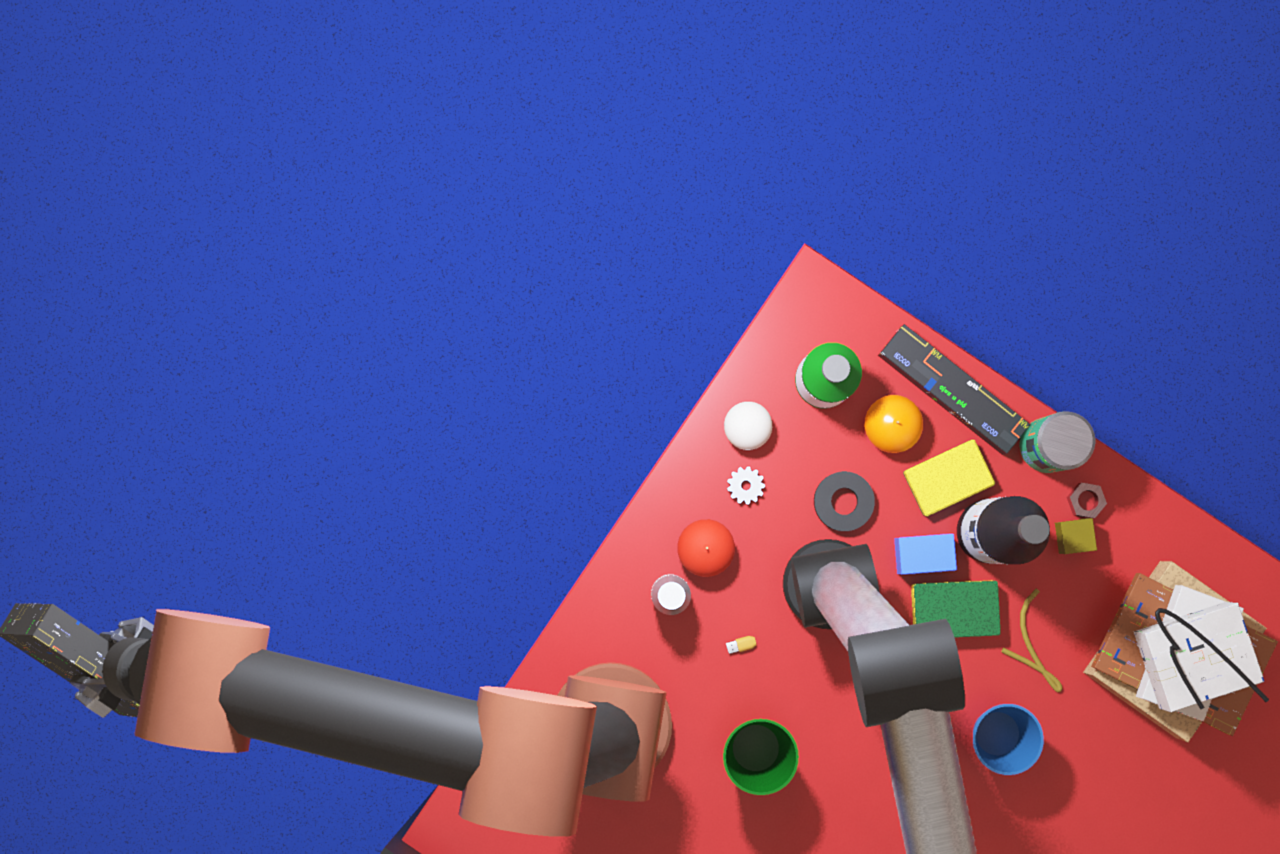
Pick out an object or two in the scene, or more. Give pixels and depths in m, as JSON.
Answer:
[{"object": "cup", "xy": [760, 756], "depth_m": 2.506}, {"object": "box", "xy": [954, 389], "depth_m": 2.495}]

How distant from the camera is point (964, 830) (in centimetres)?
186.7

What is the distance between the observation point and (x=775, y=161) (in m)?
3.22

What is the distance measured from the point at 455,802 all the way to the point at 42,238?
1224 millimetres

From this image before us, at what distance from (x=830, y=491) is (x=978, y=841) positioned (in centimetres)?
44.8

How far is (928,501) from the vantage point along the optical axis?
2.50 metres

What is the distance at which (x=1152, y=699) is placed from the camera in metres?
2.40

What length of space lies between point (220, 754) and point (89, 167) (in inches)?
35.74

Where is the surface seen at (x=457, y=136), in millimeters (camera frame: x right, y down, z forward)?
(-277, -441, 3219)

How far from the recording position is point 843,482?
2.51 m

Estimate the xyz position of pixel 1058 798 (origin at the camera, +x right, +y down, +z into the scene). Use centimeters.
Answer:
(49.4, 43.9, 250.7)

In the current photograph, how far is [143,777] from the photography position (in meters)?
3.17

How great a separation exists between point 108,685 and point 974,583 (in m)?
1.00

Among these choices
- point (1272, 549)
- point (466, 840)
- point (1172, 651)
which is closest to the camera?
point (1172, 651)

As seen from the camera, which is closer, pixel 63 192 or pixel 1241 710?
pixel 1241 710

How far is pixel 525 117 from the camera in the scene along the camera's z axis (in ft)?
10.56

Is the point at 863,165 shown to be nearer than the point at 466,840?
No

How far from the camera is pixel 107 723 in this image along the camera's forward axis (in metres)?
3.17
